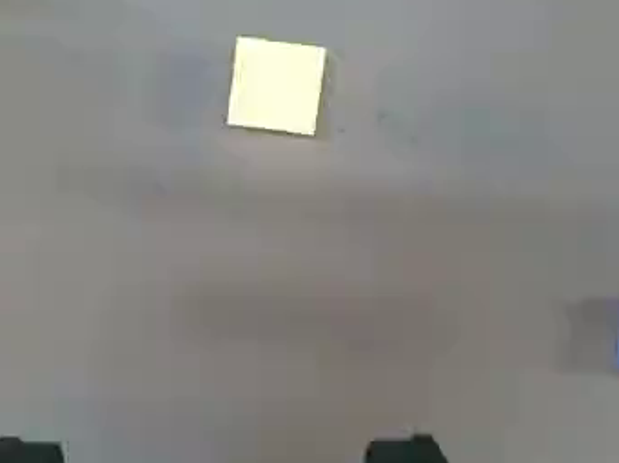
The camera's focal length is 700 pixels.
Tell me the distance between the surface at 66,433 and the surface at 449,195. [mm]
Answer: 380 mm
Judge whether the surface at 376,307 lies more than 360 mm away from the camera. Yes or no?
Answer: yes
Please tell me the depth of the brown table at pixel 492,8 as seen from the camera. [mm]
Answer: 540 mm
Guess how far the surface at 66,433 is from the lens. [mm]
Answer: 593 mm
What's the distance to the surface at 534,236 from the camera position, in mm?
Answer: 576 mm
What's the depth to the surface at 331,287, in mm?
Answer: 577 mm
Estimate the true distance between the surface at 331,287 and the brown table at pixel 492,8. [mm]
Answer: 250 mm
